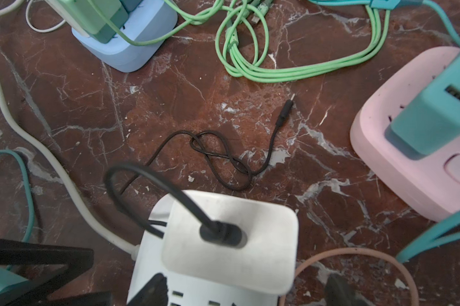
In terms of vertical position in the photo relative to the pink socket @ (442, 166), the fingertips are further down.
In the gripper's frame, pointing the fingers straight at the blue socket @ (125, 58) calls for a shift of 5 inches to the left and 3 inches up.
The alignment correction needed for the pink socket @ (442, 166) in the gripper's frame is 5 inches to the right and 1 inch up.
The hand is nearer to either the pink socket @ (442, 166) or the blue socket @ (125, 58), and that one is the pink socket.
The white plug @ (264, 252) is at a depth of 3 inches.
